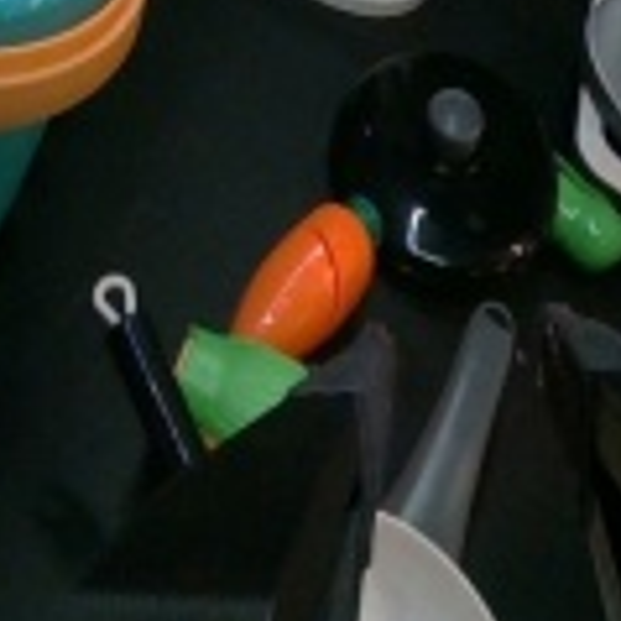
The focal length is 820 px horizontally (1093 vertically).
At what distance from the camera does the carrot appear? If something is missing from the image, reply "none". 323mm
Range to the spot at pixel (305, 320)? 321mm
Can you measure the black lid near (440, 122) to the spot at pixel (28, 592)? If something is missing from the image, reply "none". 226mm
